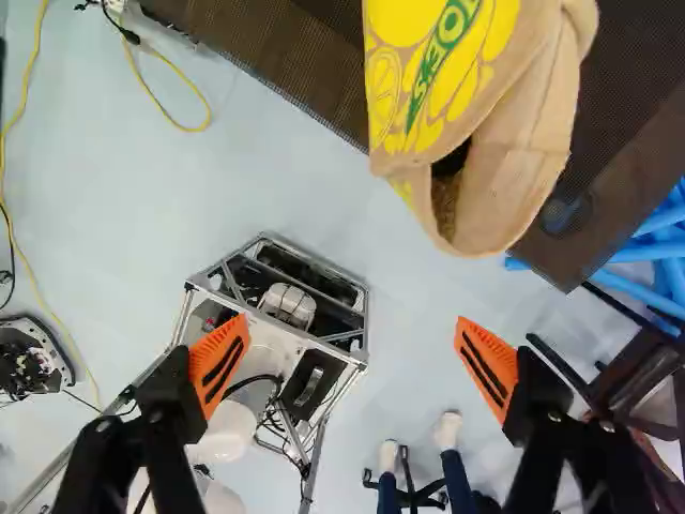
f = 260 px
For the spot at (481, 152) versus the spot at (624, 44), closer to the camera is the spot at (481, 152).
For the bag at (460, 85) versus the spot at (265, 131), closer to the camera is the bag at (460, 85).
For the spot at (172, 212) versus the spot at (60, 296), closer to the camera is the spot at (172, 212).
